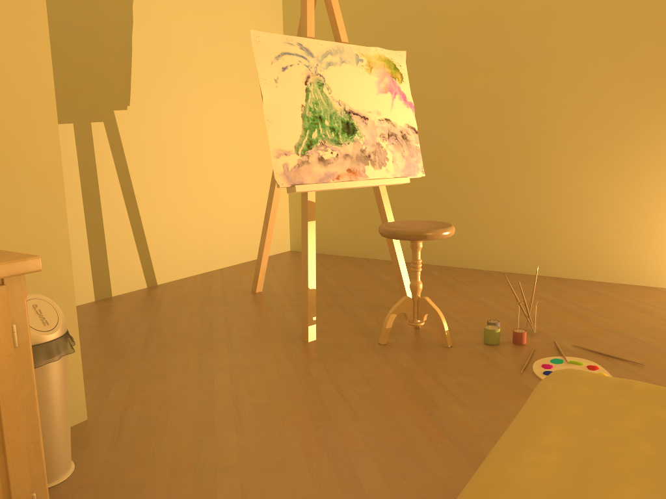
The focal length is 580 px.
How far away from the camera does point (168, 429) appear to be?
1.91m

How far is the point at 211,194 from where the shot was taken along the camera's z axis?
433 cm

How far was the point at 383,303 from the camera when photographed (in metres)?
3.40

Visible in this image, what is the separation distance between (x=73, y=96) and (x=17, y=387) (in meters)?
2.71

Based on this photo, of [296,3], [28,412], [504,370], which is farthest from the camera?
[296,3]

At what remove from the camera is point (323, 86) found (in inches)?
112

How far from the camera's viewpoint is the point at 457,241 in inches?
170

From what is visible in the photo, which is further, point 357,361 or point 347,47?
point 347,47

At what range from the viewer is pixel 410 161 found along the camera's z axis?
322cm

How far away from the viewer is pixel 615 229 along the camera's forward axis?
3.73m

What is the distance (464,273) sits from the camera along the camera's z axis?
4.13 meters

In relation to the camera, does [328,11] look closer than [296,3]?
Yes

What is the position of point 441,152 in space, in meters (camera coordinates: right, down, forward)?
(0.81, -0.72, 4.29)

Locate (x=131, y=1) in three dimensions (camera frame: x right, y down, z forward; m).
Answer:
(-1.26, -1.56, 3.62)

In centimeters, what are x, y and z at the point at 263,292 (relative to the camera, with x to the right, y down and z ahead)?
(-45, 27, 372)

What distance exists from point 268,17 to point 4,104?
341cm

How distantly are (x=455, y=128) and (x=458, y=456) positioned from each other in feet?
9.70

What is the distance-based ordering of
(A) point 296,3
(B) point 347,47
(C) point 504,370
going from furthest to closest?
(A) point 296,3 → (B) point 347,47 → (C) point 504,370

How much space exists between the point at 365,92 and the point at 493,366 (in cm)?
155

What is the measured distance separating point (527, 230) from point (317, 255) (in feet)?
5.78

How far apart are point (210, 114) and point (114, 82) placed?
0.82m

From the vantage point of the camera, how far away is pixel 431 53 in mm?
4213

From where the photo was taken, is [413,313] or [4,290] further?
[413,313]
